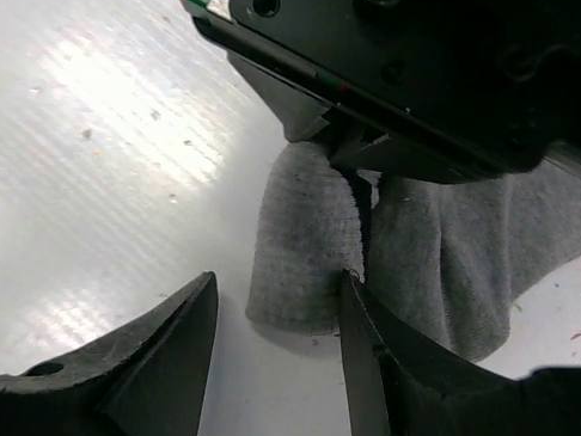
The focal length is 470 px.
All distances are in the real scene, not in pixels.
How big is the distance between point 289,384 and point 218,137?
9.1 cm

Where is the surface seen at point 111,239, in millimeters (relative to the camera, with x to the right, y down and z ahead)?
(-61, 7, 161)

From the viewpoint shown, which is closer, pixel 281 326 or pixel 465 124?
pixel 465 124

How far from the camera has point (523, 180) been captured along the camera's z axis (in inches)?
7.03

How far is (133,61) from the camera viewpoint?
0.169 metres

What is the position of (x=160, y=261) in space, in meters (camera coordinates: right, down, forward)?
(-0.045, 0.015, 0.162)

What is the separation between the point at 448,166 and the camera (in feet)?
0.282

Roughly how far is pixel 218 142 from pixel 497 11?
12.0 cm

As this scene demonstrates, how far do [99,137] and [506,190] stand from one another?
0.149 metres

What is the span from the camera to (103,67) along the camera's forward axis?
167 millimetres

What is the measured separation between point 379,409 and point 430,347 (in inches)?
0.76

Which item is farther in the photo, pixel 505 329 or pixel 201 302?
pixel 505 329

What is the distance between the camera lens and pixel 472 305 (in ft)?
0.536

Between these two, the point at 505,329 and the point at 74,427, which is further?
the point at 505,329

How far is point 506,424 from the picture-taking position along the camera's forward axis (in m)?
0.038

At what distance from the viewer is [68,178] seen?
161 millimetres

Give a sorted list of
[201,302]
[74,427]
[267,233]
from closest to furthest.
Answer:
[74,427] < [201,302] < [267,233]

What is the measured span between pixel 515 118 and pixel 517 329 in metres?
0.135

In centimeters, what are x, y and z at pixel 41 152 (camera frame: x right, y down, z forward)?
(-8.5, -2.2, 16.1)

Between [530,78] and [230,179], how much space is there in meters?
0.116

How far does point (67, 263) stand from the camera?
0.518 feet

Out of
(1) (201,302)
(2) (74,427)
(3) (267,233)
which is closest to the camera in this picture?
(2) (74,427)

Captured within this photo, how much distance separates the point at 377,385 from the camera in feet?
0.255
